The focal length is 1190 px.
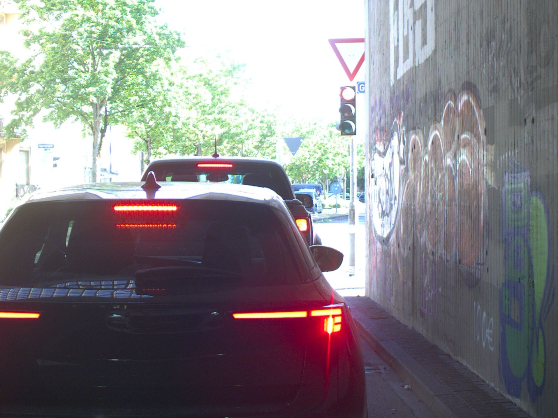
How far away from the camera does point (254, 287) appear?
14.7ft

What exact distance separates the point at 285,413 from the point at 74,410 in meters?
0.76

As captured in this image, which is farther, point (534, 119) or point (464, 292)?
point (464, 292)

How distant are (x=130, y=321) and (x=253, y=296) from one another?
0.50 metres

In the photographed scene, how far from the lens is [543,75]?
7.25 m

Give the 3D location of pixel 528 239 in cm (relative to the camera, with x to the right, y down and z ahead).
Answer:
(160, 19, 772)

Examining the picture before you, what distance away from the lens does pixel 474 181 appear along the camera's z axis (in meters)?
9.48

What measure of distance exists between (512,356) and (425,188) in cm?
381

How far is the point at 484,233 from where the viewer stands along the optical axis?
906cm

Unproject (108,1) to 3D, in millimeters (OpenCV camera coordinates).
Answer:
(-7697, -9317, 53923)

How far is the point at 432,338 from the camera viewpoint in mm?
11425

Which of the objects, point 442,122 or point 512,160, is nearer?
point 512,160

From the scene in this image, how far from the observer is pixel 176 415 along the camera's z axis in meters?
4.26

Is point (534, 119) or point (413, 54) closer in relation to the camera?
point (534, 119)

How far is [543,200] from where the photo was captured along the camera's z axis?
728 cm

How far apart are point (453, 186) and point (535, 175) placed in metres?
2.87

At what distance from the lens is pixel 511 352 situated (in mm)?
8168

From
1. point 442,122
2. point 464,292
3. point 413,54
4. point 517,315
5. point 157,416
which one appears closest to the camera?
point 157,416

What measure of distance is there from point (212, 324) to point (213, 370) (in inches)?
6.4

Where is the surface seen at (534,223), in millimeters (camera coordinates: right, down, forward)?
(1626, 91, 7632)

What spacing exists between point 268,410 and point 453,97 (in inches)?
253

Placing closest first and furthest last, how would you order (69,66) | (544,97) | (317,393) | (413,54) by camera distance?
1. (317,393)
2. (544,97)
3. (413,54)
4. (69,66)

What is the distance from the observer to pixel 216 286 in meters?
4.44
